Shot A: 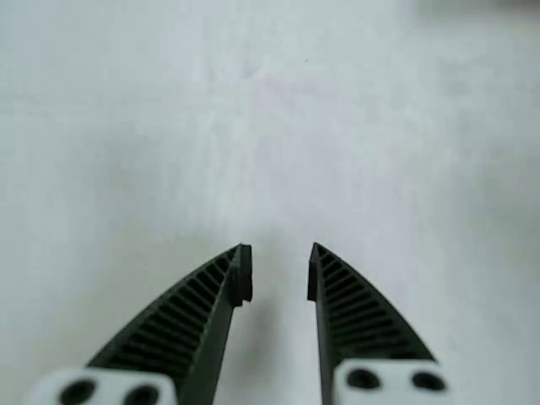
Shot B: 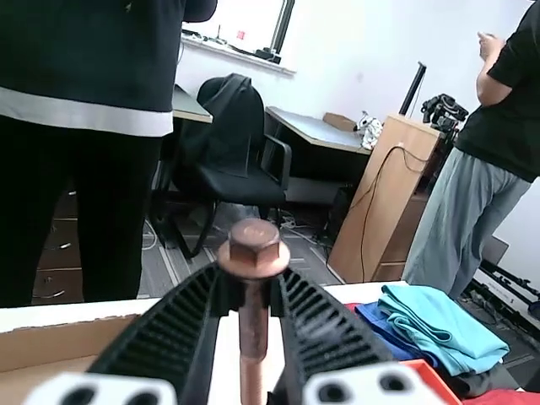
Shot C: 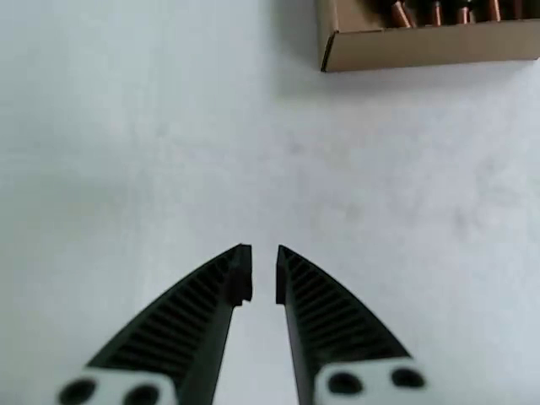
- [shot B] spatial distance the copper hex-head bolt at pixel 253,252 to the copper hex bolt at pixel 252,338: 3.6 centimeters
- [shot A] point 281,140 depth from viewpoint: 17.6 centimeters
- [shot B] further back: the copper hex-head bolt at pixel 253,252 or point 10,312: Point 10,312
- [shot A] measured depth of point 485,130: 15.7 centimeters
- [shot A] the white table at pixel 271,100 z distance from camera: 18.4 centimeters
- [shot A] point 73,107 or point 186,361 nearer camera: Point 186,361
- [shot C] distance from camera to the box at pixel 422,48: 24.0 centimeters
